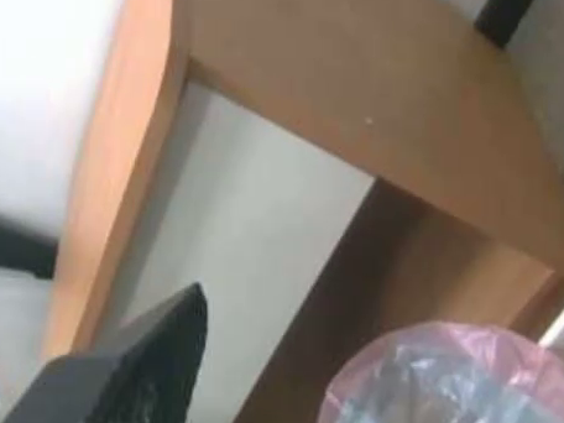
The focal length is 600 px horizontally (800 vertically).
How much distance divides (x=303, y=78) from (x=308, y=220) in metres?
0.081

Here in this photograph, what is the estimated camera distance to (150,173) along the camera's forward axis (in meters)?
0.418

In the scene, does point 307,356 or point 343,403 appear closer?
point 343,403

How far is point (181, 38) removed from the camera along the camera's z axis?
1.317 ft

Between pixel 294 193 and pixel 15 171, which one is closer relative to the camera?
pixel 294 193

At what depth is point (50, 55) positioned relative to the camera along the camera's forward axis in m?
0.759

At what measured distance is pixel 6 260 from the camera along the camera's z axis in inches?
34.18

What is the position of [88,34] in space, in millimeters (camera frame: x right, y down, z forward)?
(-211, -148, 748)

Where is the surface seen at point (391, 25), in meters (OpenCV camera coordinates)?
(0.111, -0.140, 0.606)

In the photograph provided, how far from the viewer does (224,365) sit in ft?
1.826

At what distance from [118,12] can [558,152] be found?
51.3cm

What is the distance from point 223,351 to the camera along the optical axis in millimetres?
546

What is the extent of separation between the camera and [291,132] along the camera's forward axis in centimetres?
43.2

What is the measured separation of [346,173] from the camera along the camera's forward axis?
1.488ft

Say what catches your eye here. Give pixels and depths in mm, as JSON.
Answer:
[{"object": "table", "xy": [354, 74], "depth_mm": 498}]

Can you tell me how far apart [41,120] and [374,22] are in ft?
1.425

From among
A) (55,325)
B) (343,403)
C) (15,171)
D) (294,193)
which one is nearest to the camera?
(343,403)

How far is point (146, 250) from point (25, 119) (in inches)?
15.60
